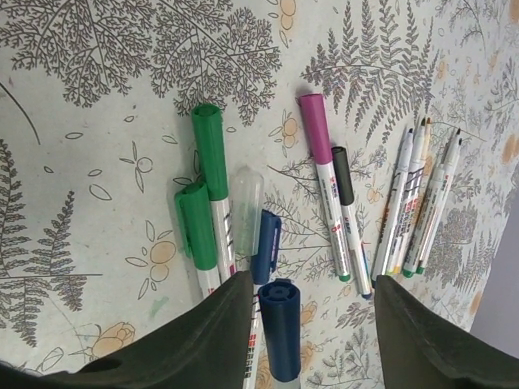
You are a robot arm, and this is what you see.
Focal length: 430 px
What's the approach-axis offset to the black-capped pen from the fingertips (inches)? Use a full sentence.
The along-axis distance from the fingertips to the black-capped pen works out to 4.5 inches.
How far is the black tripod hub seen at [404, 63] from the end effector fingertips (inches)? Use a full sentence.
This photo doesn't show any black tripod hub.
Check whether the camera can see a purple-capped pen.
Yes.
